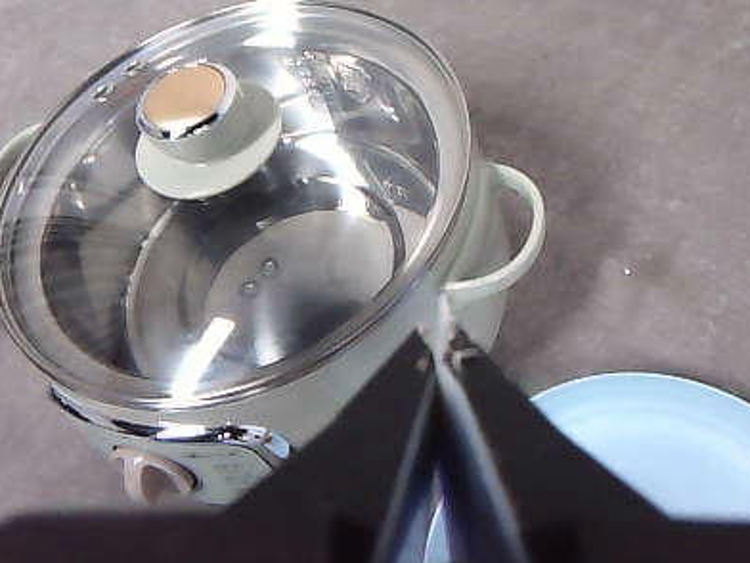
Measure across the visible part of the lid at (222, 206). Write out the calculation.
Actual size ~ 20.8 cm
Endpoints: (28, 353), (432, 49)
Size in the image = sqrt((432 - 28)**2 + (353 - 49)**2) = 506 px
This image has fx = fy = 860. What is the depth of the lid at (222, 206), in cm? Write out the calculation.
Distance = focal length * actual size / size in the image = 860 * 20.8 / 506 = 35.4 cm
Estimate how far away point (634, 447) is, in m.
0.411
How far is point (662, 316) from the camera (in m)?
0.447
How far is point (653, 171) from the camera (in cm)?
50.3
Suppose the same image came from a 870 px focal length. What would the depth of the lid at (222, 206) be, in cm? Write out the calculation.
Distance = focal length * actual size / size in the image = 870 * 20.8 / 506 = 35.8 cm
